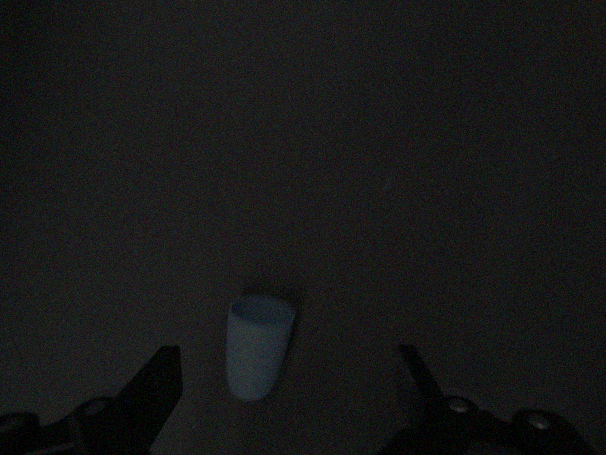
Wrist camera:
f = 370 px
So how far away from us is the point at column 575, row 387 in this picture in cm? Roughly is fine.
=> about 52 centimetres
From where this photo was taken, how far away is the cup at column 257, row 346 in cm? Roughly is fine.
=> about 42 centimetres
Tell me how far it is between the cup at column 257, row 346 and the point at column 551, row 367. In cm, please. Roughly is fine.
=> about 42 centimetres
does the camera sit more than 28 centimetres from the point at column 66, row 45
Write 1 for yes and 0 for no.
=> 1
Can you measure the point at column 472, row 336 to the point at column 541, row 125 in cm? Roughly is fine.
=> about 29 centimetres
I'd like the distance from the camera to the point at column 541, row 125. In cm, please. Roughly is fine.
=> about 47 centimetres
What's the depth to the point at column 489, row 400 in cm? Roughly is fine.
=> about 51 centimetres
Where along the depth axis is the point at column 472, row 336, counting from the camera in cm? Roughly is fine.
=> about 50 centimetres
